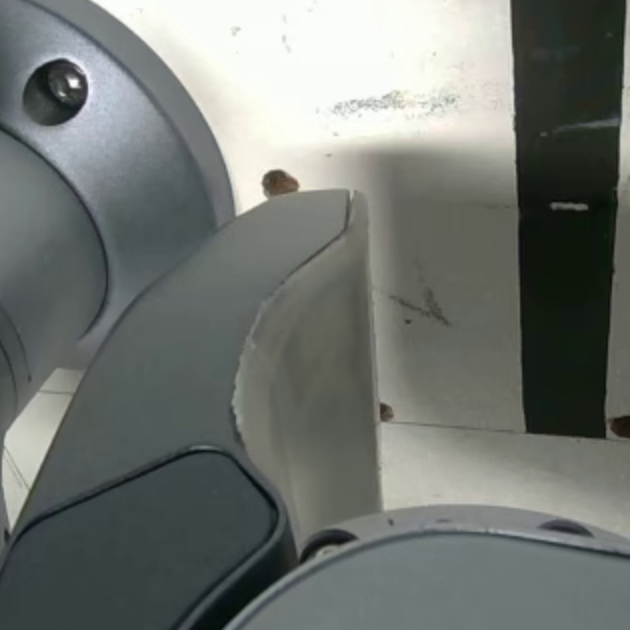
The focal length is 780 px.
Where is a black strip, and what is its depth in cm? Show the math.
Pixel: (569, 109)
Opposite edges: (515, 114), (621, 114)
Apparent span = 621 - 515 = 106 px
Physical span ≈ 2.0 cm
Distance = focal length × physical span / apparent span = 780 × 2.0 / 106 = 14.7 cm
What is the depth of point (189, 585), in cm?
6.3
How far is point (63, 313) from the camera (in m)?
0.158
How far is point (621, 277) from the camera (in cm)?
16.9
